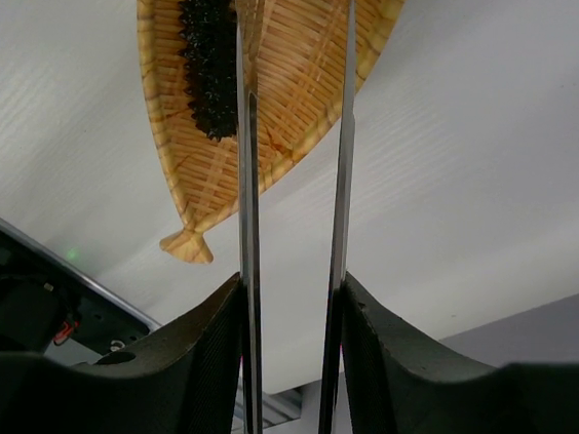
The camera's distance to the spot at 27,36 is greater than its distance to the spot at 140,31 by 37 mm.
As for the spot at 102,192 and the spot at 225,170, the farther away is the spot at 102,192.
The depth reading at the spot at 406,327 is 94 mm.
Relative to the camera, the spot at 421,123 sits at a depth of 228 mm.
